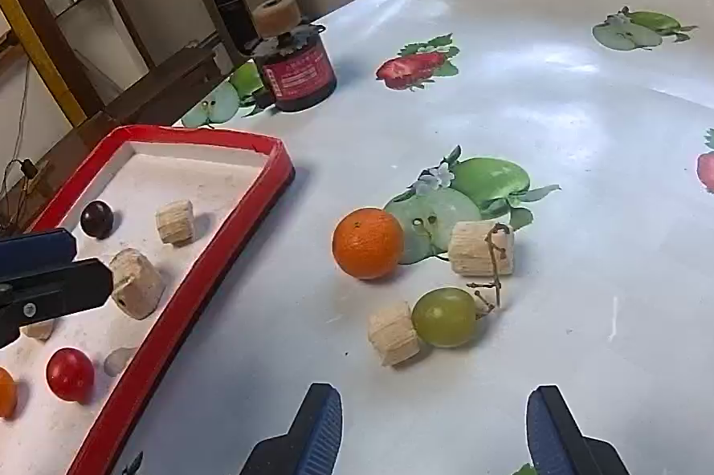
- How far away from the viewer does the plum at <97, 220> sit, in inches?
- 12.1 in
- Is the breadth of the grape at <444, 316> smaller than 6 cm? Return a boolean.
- true
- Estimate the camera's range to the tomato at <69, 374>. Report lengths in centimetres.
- 22.3 cm
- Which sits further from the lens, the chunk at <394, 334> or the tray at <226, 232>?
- the tray
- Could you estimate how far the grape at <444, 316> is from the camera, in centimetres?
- 20.5 cm
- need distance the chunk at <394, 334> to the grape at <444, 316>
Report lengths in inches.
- 0.9 in
